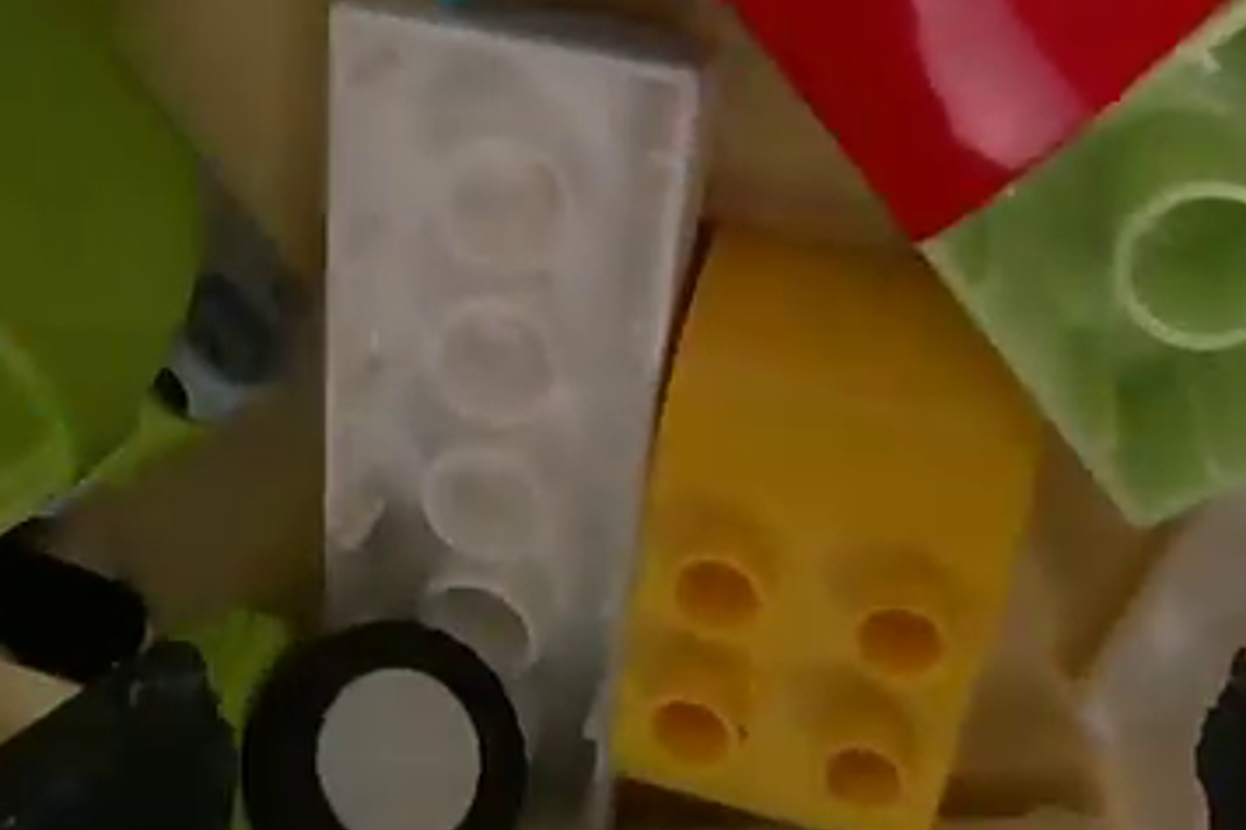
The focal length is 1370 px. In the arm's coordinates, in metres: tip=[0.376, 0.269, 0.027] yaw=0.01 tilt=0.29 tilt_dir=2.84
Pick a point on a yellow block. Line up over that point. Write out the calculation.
Yellow block: pixel (834, 530)
Spot straight below the gripper: (792, 520)
Error right in the image ≈ 0.004 m
Error up in the image ≈ -0.001 m
Image right, in the arm's axes = (cos(yaw), sin(yaw)) = (cos(0.01), sin(0.01)) = (1.000, 0.010)
Image up, in the arm's axes = (-sin(yaw), cos(yaw)) = (-0.010, 1.000)
Move = error right · image right + error up · image up = 0.004 · (1.000, 0.010) + (-0.001) · (-0.010, 1.000) = (0.004, -0.001) m
Target = tip + move = (0.376, 0.269) + (0.004, -0.001) = (0.380, 0.268) m
Length of the move = √(0.004² + (-0.001)²) = 0.004 m
Lined up before the move (within 0.02 m)? 0.004 < 0.02, so yes
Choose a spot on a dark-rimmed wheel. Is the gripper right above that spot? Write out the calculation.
Dark-rimmed wheel: pixel (379, 775)
Spot straight below the gripper: (792, 520)
Error right in the image ≈ -0.036 m
Error up in the image ≈ -0.028 m
Image right, in the arm's axes = (cos(yaw), sin(yaw)) = (cos(0.01), sin(0.01)) = (1.000, 0.010)
Image up, in the arm's axes = (-sin(yaw), cos(yaw)) = (-0.010, 1.000)
Move = error right · image right + error up · image up = -0.036 · (1.000, 0.010) + (-0.028) · (-0.010, 1.000) = (-0.036, -0.028) m
Target = tip + move = (0.376, 0.269) + (-0.036, -0.028) = (0.340, 0.241) m
Length of the move = √((-0.036)² + (-0.028)²) = 0.046 m
Lined up (within 0.02 m)? 0.046 ≥ 0.02, so no
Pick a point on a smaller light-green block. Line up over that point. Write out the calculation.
Smaller light-green block: pixel (1233, 246)
Spot straight below the gripper: (792, 520)
Error right in the image ≈ 0.032 m
Error up in the image ≈ 0.029 m
Image right, in the arm's axes = (cos(yaw), sin(yaw)) = (cos(0.01), sin(0.01)) = (1.000, 0.010)
Image up, in the arm's axes = (-sin(yaw), cos(yaw)) = (-0.010, 1.000)
Move = error right · image right + error up · image up = 0.032 · (1.000, 0.010) + 0.029 · (-0.010, 1.000) = (0.032, 0.029) m
Target = tip + move = (0.376, 0.269) + (0.032, 0.029) = (0.408, 0.298) m
Length of the move = √(0.032² + 0.029²) = 0.043 m
Lined up before the move (within 0.02 m)? 0.043 ≥ 0.02, so no
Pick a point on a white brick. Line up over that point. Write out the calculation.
White brick: pixel (498, 320)
Spot straight below the gripper: (792, 520)
Error right in the image ≈ -0.029 m
Error up in the image ≈ 0.013 m
Image right, in the arm's axes = (cos(yaw), sin(yaw)) = (cos(0.01), sin(0.01)) = (1.000, 0.010)
Image up, in the arm's axes = (-sin(yaw), cos(yaw)) = (-0.010, 1.000)
Move = error right · image right + error up · image up = -0.029 · (1.000, 0.010) + 0.013 · (-0.010, 1.000) = (-0.029, 0.013) m
Target = tip + move = (0.376, 0.269) + (-0.029, 0.013) = (0.347, 0.282) m
Length of the move = √((-0.029)² + 0.013²) = 0.032 m
Lined up before the move (within 0.02 m)? 0.032 ≥ 0.02, so no
